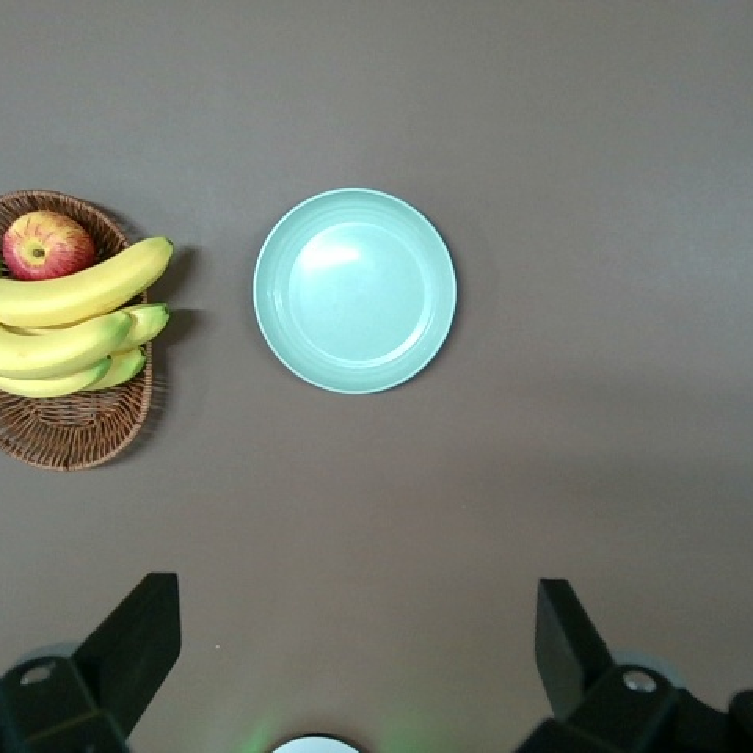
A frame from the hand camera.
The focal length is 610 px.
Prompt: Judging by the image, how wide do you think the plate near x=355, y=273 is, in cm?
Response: 19.6 cm

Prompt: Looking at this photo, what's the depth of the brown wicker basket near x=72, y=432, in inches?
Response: 25.2 in

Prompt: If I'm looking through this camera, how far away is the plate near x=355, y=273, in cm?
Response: 60.7 cm

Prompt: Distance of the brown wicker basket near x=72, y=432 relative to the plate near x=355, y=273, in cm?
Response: 34.4 cm

